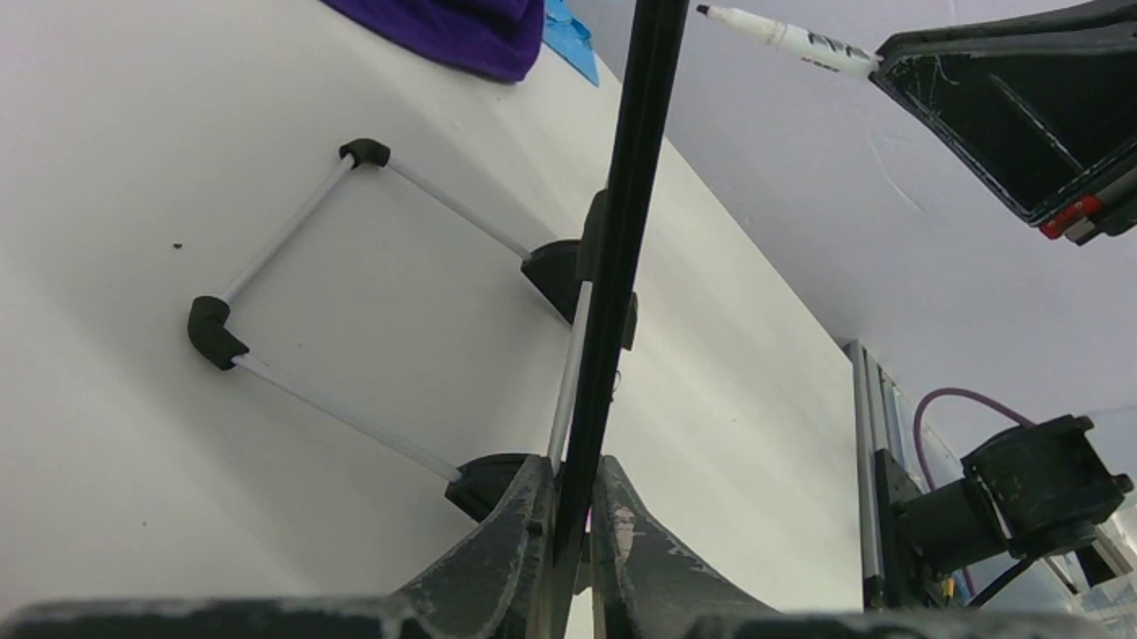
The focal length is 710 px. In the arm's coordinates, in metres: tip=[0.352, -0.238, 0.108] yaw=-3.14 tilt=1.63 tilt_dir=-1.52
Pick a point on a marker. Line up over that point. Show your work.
Marker: at (822, 51)
Spot straight below the gripper: (348, 631)
Offset right in the picture: about 0.056 m
Offset up in the picture: about 0.175 m
Picture right, in the arm's axes = (cos(yaw), sin(yaw)) = (cos(-3.14), sin(-3.14)) = (-1.000, -0.002)
Picture up, in the arm's axes = (-sin(yaw), cos(yaw)) = (0.002, -1.000)
Move = offset right * picture right + offset up * picture up = 0.056 * (-1.000, -0.002) + 0.175 * (0.002, -1.000) = (-0.056, -0.175) m
New position = tip + move = (0.352, -0.238) + (-0.056, -0.175) = (0.296, -0.413) m
Distance to move = sqrt((-0.056)^2 + (-0.175)^2) = 0.184 m
Already lined up (within 0.02 m)? 0.184 >= 0.02, so no
